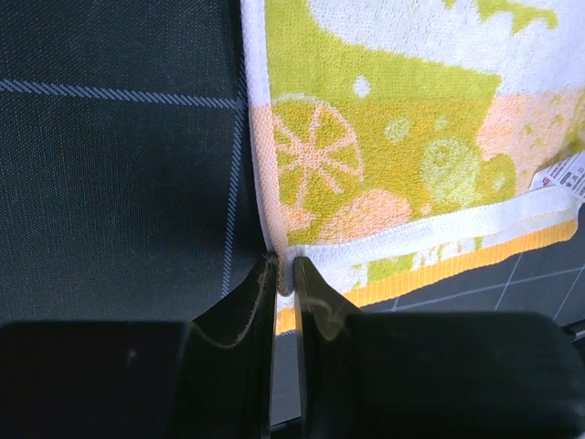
The surface at 423,275 lies at roughly 205 millimetres from the camera.
The image puts the surface at 483,35 at a depth of 147 millimetres.
Along the camera's viewing axis, the surface at 30,28 is 91 millimetres out.
